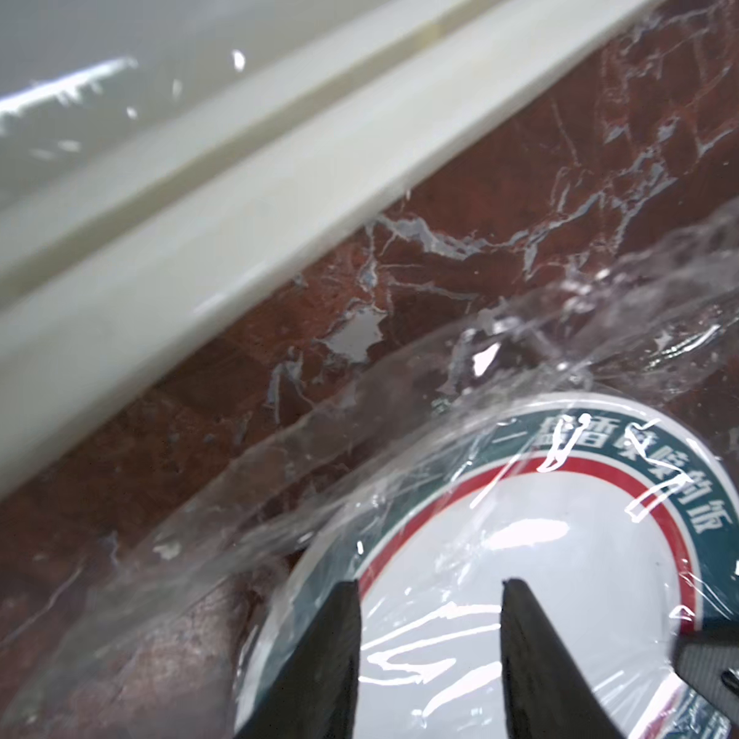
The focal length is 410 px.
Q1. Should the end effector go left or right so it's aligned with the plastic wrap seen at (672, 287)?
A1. right

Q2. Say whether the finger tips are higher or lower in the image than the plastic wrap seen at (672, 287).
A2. lower

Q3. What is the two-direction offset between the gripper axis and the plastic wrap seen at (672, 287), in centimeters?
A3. 12.1 cm to the right, 2.8 cm up

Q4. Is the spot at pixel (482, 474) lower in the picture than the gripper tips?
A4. no

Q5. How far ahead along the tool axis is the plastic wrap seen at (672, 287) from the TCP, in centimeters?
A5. 13.9 cm

